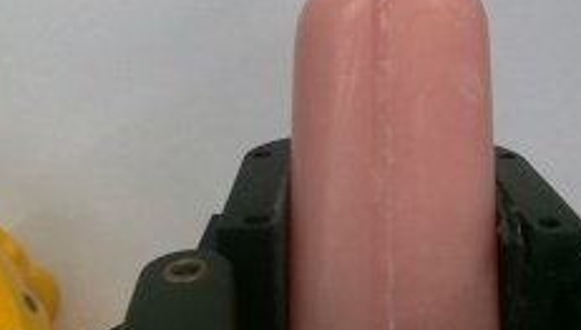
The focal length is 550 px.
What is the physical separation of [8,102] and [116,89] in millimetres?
44

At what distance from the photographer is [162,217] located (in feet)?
0.697

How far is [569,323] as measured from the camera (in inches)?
2.84

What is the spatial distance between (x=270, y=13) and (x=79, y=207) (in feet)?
0.374

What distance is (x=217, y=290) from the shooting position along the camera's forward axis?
0.226 feet

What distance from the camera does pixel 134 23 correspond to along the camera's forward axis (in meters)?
0.248

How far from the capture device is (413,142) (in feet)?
0.233

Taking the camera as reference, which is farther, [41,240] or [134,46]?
[134,46]

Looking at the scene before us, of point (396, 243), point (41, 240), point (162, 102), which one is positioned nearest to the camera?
point (396, 243)

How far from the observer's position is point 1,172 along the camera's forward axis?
0.223 m

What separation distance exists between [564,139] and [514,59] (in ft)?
0.137

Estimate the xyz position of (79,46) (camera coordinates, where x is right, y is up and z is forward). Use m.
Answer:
(-0.089, 0.050, 0.245)

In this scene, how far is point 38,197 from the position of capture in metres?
0.219

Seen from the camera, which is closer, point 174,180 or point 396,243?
point 396,243

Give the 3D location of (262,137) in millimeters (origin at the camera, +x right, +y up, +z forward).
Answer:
(-11, 11, 223)

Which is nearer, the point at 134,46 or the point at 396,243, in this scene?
the point at 396,243

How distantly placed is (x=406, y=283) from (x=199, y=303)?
26 millimetres

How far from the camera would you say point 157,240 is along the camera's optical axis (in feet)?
0.686

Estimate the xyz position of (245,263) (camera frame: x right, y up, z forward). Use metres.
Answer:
(-0.006, -0.014, 0.077)

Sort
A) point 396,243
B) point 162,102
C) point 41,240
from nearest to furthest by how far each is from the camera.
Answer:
1. point 396,243
2. point 41,240
3. point 162,102

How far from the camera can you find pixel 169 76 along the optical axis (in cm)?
23.7
